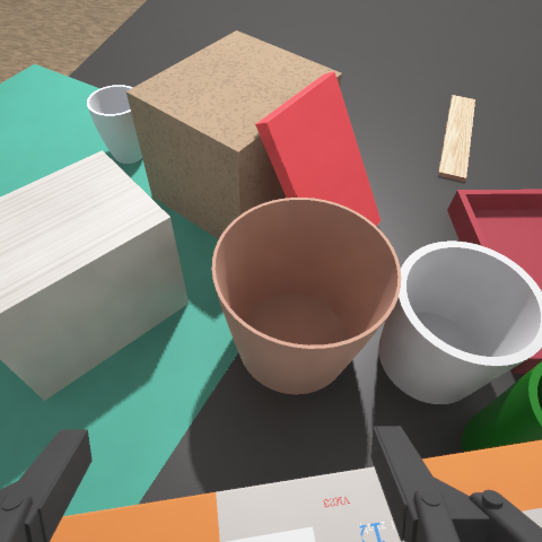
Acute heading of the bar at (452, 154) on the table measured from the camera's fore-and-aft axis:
16°
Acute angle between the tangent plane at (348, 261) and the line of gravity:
7°
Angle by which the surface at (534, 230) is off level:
0°
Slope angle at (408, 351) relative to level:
85°
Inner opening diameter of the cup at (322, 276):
94 mm
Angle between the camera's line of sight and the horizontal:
53°
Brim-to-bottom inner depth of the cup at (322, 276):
83 mm
